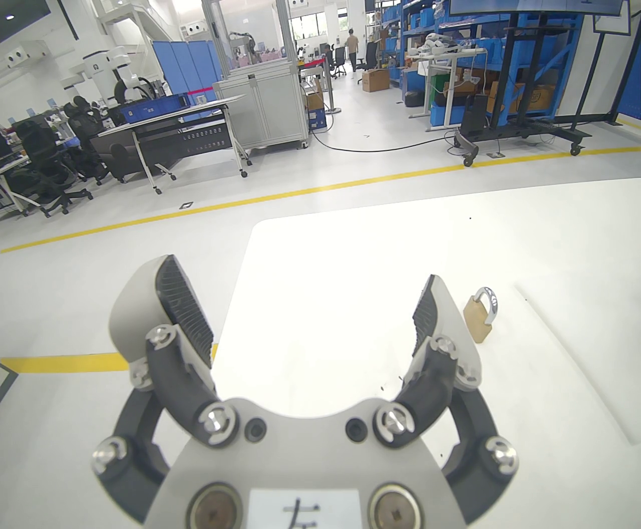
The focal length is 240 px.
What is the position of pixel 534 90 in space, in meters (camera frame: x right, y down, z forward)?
(2.200, -1.714, 2.126)

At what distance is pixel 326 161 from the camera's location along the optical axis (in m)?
2.58

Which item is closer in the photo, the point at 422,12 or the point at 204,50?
the point at 422,12

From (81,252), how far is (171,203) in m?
0.89

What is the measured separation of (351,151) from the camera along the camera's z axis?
2.67m

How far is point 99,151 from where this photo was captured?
2.98m

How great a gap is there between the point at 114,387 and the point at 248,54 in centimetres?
324.1

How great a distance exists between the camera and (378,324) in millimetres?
306

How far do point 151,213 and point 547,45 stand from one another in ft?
13.10

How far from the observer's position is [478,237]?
38.2 cm

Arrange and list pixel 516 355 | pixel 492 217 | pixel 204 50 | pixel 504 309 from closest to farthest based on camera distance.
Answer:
pixel 516 355 → pixel 504 309 → pixel 492 217 → pixel 204 50

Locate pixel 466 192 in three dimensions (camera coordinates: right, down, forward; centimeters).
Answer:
(115.1, -53.9, 173.0)

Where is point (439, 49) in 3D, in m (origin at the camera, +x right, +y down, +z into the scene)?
(1.378, -2.312, 2.401)

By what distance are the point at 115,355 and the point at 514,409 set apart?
1.62m

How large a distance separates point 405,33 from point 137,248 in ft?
18.77

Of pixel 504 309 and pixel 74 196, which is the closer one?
pixel 504 309

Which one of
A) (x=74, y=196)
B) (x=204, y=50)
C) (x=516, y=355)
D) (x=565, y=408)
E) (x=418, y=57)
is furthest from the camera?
(x=204, y=50)

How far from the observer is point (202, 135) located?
8.078 feet

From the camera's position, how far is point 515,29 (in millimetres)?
1507

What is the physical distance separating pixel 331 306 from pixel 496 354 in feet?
0.65

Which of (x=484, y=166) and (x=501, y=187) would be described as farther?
(x=484, y=166)

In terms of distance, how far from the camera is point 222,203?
89.29 inches

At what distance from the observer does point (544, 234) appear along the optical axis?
363 millimetres
